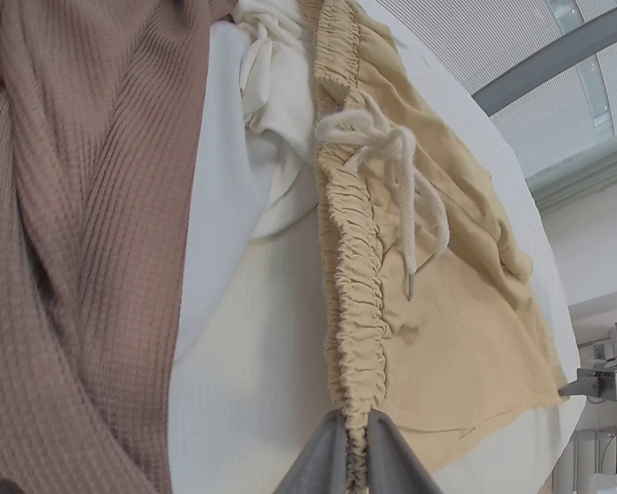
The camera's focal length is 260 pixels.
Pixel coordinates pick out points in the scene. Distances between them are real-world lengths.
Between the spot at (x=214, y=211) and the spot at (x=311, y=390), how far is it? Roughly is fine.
about 9 cm

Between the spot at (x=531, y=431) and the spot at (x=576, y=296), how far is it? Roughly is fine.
about 189 cm

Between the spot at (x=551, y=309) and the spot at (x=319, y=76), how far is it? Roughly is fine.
about 74 cm

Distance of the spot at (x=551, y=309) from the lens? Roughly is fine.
about 46 cm

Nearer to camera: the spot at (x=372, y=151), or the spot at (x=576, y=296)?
the spot at (x=372, y=151)

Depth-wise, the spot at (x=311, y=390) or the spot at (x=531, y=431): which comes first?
the spot at (x=311, y=390)

